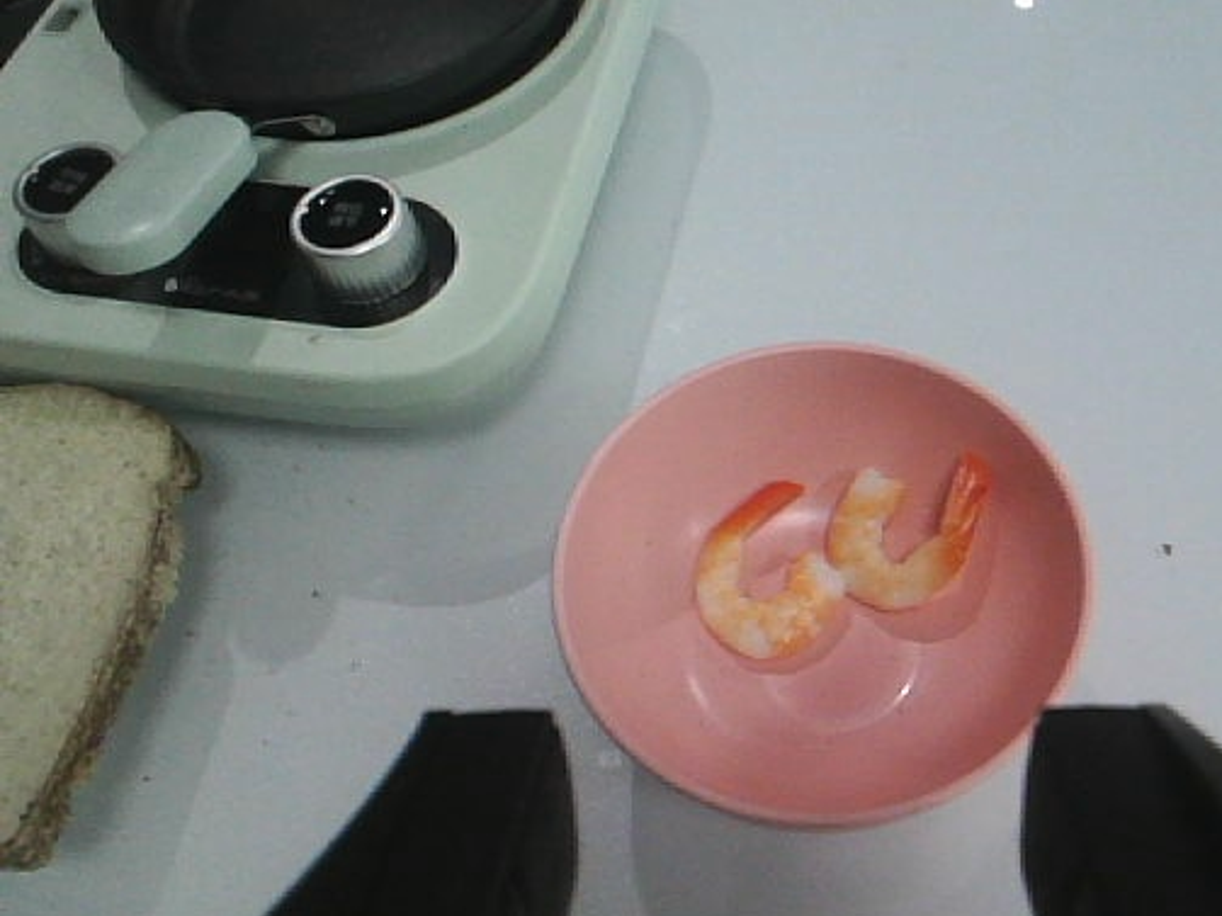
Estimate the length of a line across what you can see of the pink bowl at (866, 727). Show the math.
True size: about 13.3 cm
Edge pixels: (555, 585), (1087, 585)
Size in pixels = 1087 - 555 = 532 px
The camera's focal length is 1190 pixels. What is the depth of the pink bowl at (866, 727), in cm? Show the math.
Depth = focal length * true size / size in pixels = 1190 * 13.3 / 532 = 29.8 cm
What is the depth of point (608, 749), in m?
0.337
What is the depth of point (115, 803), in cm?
33.5
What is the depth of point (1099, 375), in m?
0.396
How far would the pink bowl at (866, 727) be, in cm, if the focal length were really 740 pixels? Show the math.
Depth = focal length * true size / size in pixels = 740 * 13.3 / 532 = 18.5 cm
